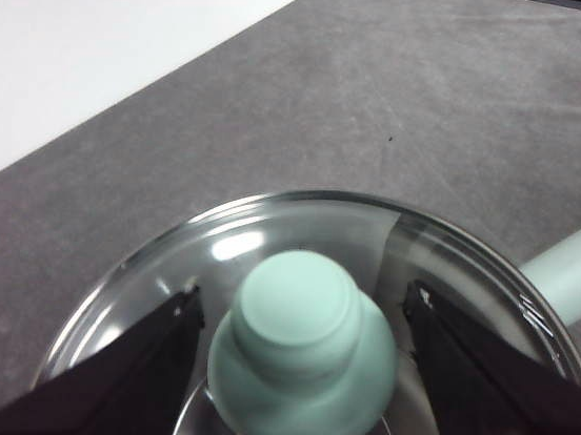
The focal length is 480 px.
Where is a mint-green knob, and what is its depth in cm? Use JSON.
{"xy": [302, 346], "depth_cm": 10.0}
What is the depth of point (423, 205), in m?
0.39
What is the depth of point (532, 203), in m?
0.38
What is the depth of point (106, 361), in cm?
8.5
